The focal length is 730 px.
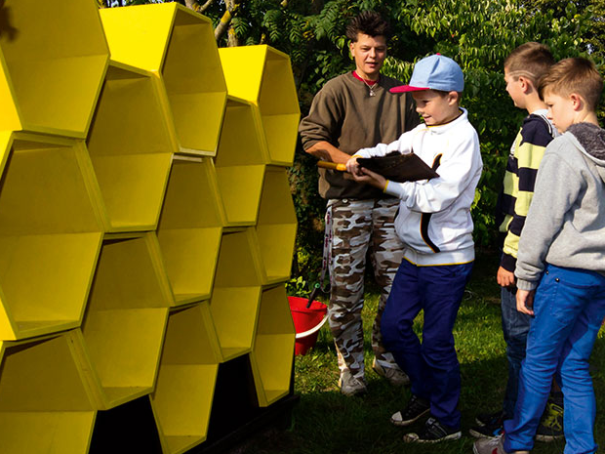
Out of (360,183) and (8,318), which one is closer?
(8,318)

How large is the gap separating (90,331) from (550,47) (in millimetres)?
5692

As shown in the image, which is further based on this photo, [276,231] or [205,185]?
[276,231]

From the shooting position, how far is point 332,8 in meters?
7.01

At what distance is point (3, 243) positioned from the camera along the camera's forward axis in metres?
2.55

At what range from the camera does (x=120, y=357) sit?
9.40 feet

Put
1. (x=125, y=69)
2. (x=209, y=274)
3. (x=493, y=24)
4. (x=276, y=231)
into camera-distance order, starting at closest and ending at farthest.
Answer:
(x=125, y=69) < (x=209, y=274) < (x=276, y=231) < (x=493, y=24)

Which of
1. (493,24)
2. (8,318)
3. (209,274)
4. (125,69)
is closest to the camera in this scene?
(8,318)

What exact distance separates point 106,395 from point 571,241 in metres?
1.99

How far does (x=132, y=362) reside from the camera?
9.40 feet

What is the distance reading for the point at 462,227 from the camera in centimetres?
364

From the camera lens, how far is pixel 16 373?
8.57 ft

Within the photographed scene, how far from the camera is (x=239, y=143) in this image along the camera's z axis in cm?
369

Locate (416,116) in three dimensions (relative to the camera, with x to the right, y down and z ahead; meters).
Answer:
(0.73, -0.71, 4.67)

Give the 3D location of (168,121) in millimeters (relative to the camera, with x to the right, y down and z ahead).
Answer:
(-527, -414, 2886)

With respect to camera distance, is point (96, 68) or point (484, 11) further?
point (484, 11)

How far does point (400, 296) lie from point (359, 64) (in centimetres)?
164

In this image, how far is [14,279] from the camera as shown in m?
2.47

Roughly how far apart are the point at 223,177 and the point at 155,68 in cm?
91

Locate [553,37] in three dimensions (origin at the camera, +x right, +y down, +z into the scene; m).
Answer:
(2.60, -1.96, 7.48)

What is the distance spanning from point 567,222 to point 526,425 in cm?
97

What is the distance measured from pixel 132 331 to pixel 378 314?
7.51ft

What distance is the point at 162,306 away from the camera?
2.93 metres
